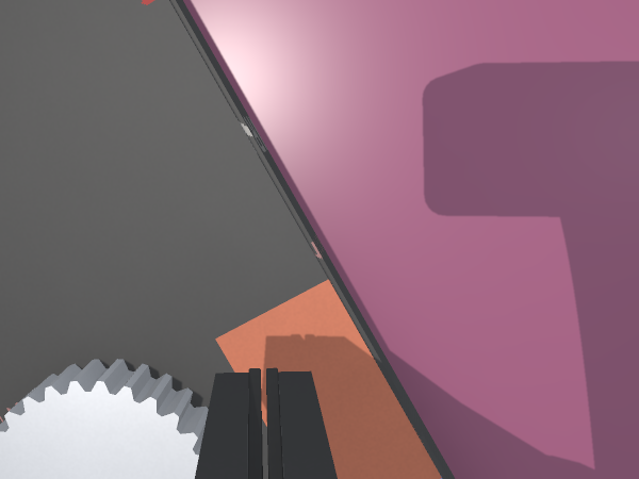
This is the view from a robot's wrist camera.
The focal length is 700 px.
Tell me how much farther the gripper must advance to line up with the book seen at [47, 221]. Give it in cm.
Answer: Roughly 3.8 cm
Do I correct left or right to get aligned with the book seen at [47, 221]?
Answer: Left
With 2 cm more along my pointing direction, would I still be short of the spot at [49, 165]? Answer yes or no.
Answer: Yes
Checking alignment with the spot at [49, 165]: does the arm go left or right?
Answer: Left
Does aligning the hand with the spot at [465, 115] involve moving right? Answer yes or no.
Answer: Yes
